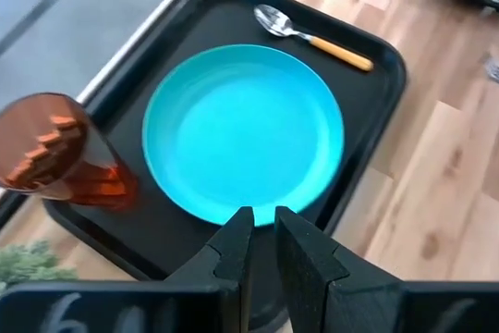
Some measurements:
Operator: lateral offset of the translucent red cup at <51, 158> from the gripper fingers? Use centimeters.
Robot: Left: 20.2 centimeters.
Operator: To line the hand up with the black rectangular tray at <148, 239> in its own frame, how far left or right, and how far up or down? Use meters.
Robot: Left: 0.124 meters / down: 0.152 meters.
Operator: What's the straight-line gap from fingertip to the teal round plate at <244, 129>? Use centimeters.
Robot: ~31.2 centimeters.
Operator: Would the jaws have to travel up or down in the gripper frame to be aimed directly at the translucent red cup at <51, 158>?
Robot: Down.
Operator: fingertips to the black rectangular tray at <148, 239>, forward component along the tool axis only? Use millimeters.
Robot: ~222 millimeters.
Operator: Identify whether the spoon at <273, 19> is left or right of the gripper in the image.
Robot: Right.
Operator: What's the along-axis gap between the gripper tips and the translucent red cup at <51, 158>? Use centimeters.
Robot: ~18.9 centimeters.
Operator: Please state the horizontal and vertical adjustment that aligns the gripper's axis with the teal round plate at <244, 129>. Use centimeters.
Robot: Left: 0.5 centimeters / down: 3.5 centimeters.
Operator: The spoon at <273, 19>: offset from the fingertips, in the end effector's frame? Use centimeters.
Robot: Right: 4.0 centimeters / up: 11.5 centimeters / forward: 41.4 centimeters.
